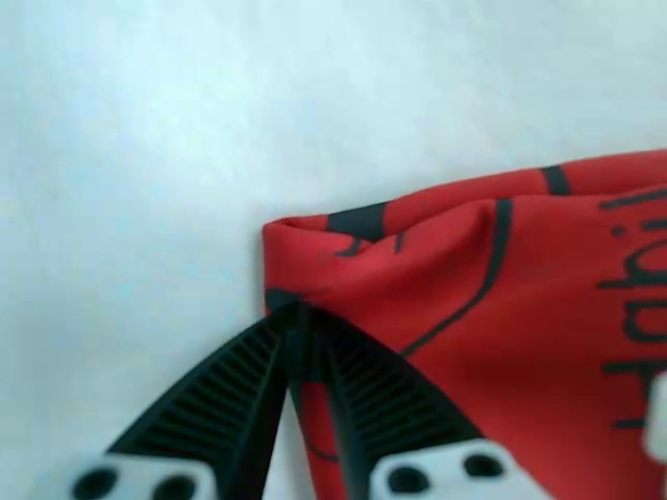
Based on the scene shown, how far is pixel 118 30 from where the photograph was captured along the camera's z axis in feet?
0.358

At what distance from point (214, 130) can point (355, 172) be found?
1.40 inches

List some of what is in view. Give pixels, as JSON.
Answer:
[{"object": "red shirt", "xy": [458, 271]}]

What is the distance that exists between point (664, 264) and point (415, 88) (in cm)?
8.2

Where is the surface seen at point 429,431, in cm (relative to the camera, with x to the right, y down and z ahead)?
(1.8, 3.4, 8.7)

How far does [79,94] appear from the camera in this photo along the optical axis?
0.369ft

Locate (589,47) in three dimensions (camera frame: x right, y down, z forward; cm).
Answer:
(5.9, -4.6, 10.8)

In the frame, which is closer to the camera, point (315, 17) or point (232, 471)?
point (232, 471)

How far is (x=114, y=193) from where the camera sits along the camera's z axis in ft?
0.384

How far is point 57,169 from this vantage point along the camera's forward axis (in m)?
0.116

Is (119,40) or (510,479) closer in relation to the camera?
(510,479)

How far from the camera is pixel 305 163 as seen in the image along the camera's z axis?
115 millimetres

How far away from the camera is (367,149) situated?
11.4 cm

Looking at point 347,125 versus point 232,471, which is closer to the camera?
point 232,471

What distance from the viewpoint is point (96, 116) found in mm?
113

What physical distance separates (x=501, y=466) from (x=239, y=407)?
0.160 ft

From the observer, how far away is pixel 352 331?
11.6 cm

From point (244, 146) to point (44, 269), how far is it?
6.1 cm
